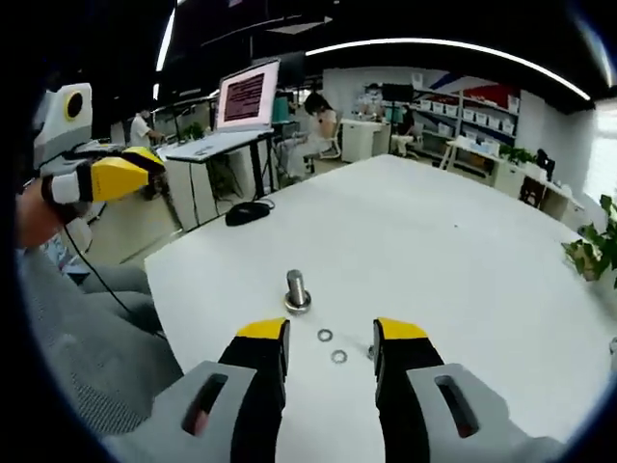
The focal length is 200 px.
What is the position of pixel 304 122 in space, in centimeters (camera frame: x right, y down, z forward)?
(-27.4, -137.1, 234.7)

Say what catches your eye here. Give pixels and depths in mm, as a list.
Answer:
- metal threaded stud [296, 290]: 240 mm
- white table [434, 251]: 371 mm
- laptop [246, 101]: 561 mm
- black mouse [249, 212]: 451 mm

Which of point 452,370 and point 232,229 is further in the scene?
point 232,229

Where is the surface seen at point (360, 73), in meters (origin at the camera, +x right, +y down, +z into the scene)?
(0.992, -4.511, 4.555)

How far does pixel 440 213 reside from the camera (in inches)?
19.79

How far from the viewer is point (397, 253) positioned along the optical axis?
36.8 centimetres

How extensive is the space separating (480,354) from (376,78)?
6.274 meters

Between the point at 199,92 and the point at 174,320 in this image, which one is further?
the point at 199,92

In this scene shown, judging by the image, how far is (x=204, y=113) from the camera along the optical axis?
13.776ft

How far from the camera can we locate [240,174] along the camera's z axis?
2.153 meters

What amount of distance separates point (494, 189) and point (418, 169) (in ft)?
1.376

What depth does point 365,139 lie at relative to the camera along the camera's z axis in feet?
11.231

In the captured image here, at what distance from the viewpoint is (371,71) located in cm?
439.1

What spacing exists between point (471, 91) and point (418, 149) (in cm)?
237.1

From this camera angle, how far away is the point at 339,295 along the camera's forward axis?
0.944ft

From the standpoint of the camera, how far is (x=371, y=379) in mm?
181

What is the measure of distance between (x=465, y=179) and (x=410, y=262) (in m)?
0.759

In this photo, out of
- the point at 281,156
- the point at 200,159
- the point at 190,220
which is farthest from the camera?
the point at 281,156
